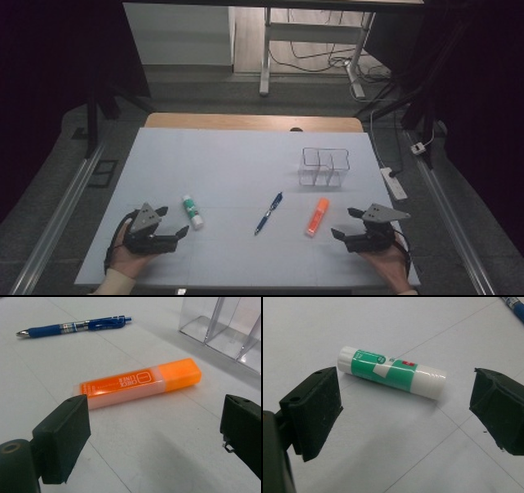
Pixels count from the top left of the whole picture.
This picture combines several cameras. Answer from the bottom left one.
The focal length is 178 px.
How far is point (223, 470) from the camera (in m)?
0.128
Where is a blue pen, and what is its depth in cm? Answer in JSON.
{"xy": [73, 326], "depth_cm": 22.9}
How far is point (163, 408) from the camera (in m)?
0.161
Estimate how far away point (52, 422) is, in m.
0.068
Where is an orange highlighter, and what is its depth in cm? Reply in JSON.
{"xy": [140, 382], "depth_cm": 15.6}
